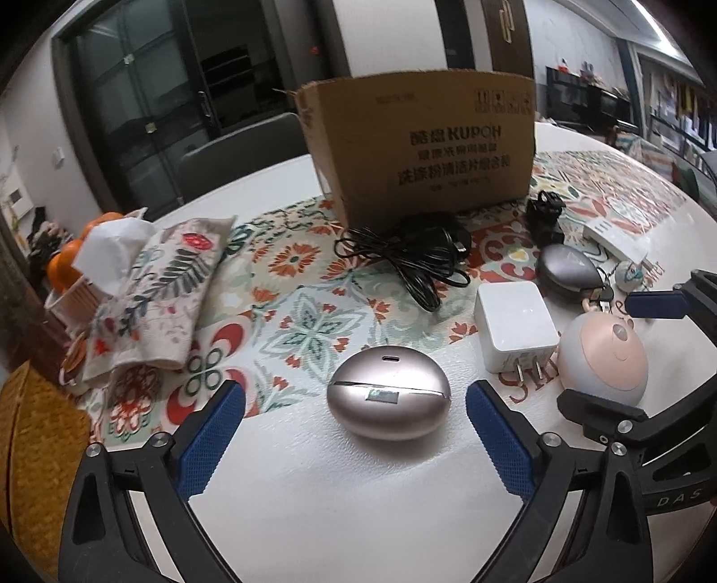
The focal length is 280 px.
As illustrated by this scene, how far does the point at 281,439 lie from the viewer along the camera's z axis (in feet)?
0.465

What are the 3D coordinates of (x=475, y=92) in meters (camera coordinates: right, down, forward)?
(0.105, -0.185, 0.170)

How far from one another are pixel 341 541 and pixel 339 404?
0.073 meters

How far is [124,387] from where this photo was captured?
18.6cm

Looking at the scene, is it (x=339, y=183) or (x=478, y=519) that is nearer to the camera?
(x=478, y=519)

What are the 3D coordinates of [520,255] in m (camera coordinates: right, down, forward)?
(0.144, -0.043, 0.208)

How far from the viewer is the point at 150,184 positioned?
115.6cm

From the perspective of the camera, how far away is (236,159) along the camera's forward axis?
0.586 meters

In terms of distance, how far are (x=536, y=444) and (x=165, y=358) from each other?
205 millimetres

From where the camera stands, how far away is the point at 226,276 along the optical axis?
26.8 centimetres

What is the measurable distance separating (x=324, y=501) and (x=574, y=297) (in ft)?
0.668

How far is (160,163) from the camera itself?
109.9 cm

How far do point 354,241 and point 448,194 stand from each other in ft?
0.344

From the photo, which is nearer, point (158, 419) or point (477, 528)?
point (477, 528)

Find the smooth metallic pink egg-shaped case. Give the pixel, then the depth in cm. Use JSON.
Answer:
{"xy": [388, 392], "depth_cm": 12.1}

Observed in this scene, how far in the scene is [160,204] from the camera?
1.257 meters

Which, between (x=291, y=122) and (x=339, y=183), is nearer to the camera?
(x=339, y=183)

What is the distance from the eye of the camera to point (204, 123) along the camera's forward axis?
1052 mm
